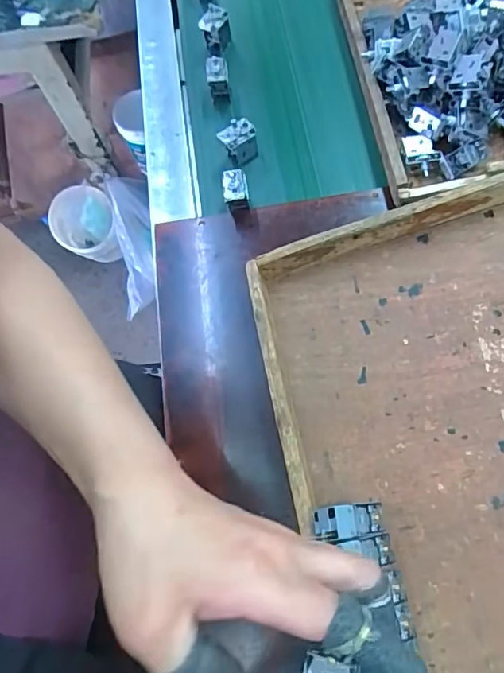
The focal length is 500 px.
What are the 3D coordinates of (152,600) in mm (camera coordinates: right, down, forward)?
(-40, 111, 222)

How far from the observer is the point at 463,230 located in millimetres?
448

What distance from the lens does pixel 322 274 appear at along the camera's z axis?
48.2 centimetres

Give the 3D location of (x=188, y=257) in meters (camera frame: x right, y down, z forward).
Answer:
(-0.060, -0.081, 0.531)

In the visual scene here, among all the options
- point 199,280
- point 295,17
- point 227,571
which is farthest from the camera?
point 295,17

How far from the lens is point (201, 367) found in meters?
0.48

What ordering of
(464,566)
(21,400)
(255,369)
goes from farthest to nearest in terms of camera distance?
(255,369)
(464,566)
(21,400)

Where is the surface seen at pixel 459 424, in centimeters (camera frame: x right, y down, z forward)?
(17.5, 7.4, 39.4)

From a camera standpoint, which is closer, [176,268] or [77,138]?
[176,268]

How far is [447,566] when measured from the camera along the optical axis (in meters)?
0.36

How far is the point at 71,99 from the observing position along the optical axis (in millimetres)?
770

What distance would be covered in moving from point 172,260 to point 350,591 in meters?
0.38

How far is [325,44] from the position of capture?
1.04 m

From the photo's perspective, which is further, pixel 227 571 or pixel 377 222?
pixel 377 222

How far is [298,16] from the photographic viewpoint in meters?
1.06

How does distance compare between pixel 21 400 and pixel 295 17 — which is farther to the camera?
pixel 295 17

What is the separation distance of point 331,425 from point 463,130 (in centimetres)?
32.6

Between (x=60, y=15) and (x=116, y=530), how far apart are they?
661 millimetres

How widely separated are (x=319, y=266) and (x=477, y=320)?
6.27 inches

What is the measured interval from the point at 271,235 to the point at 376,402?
21.7 cm

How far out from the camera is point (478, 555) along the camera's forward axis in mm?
358

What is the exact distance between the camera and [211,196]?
558 mm

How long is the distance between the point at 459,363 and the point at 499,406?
0.05 m
